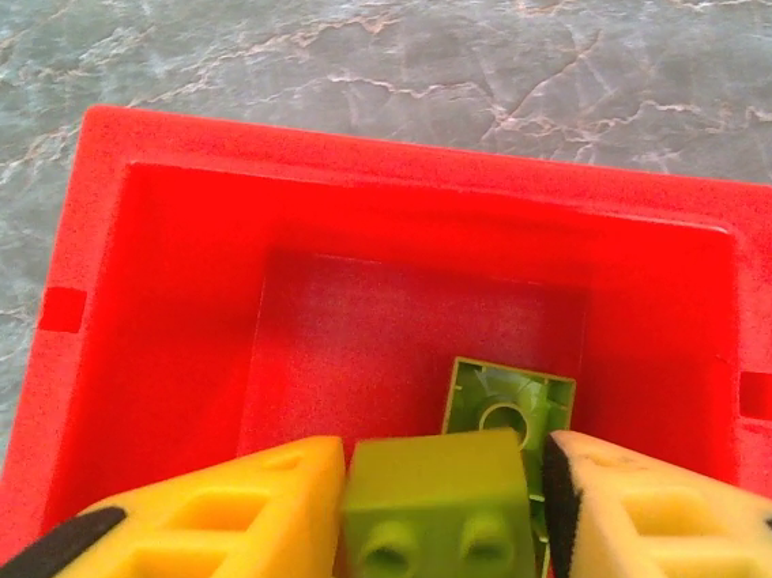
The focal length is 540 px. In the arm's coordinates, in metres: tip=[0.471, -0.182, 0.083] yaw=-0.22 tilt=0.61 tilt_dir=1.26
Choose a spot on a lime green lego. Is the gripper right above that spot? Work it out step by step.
Lime green lego: pixel (433, 507)
Going straight down, the gripper lands at: (435, 463)
Offset right in the image ≈ 0.000 m
Offset up in the image ≈ -0.003 m
Image right, in the arm's axes = (cos(yaw), sin(yaw)) = (cos(-0.22), sin(-0.22)) = (0.976, -0.218)
Image up, in the arm's axes = (-sin(yaw), cos(yaw)) = (0.218, 0.976)
Move = offset right × image right + offset up × image up = 0.000 × (0.976, -0.218) + (-0.003) × (0.218, 0.976) = (-0.001, -0.003) m
Target = tip + move = (0.471, -0.182) + (-0.001, -0.003) = (0.470, -0.185) m
Length of the move = √((-0.001)² + (-0.003)²) = 0.003 m
Lined up (within 0.02 m)? 0.003 < 0.02, so yes
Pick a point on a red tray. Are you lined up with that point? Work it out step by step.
Red tray: pixel (262, 287)
Going straight down, the gripper lands at: (435, 463)
Offset right in the image ≈ -0.048 m
Offset up in the image ≈ 0.039 m
Image right, in the arm's axes = (cos(yaw), sin(yaw)) = (cos(-0.22), sin(-0.22)) = (0.976, -0.218)
Image up, in the arm's axes = (-sin(yaw), cos(yaw)) = (0.218, 0.976)
Move = offset right × image right + offset up × image up = -0.048 × (0.976, -0.218) + 0.039 × (0.218, 0.976) = (-0.038, 0.049) m
Target = tip + move = (0.471, -0.182) + (-0.038, 0.049) = (0.433, -0.133) m
Length of the move = √((-0.038)² + 0.049²) = 0.062 m
Lined up (within 0.02 m)? 0.062 ≥ 0.02, so no
